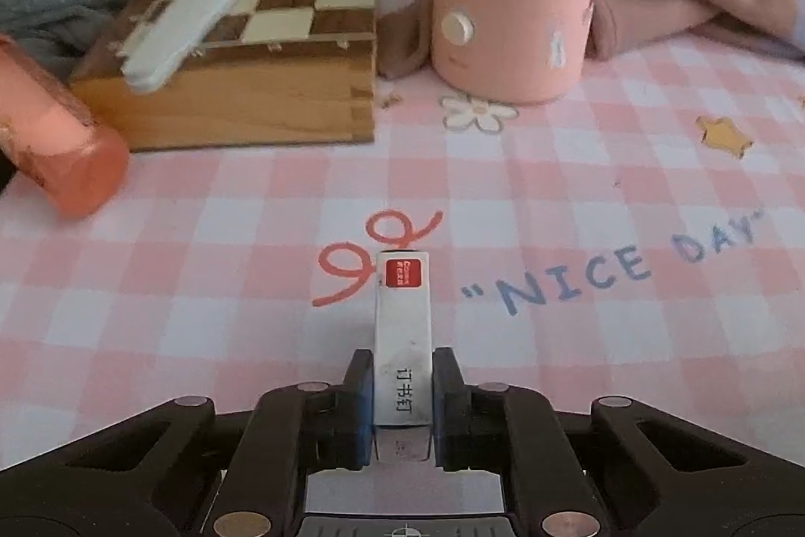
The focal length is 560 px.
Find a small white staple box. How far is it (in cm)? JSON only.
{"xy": [402, 331], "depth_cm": 13.1}
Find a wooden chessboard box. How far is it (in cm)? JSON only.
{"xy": [272, 24], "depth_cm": 24.5}
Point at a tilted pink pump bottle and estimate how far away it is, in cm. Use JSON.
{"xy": [37, 128], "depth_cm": 19.8}
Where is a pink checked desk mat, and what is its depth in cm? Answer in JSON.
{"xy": [595, 158], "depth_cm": 25.5}
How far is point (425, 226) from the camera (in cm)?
22.4
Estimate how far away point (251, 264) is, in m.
0.209
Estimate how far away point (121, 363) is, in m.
0.176
